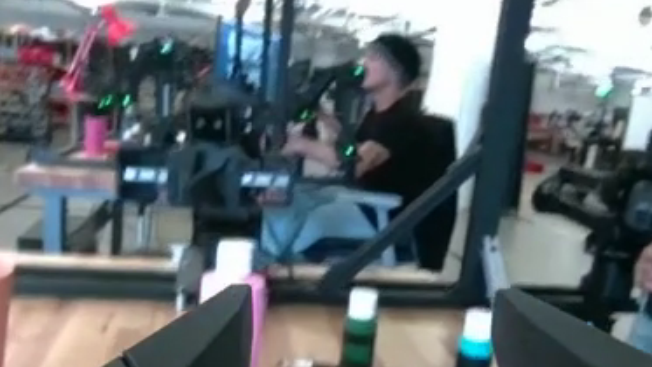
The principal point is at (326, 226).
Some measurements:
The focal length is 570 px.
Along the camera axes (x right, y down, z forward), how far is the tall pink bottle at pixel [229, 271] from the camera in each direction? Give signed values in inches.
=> (-2.9, 1.4, 17.2)
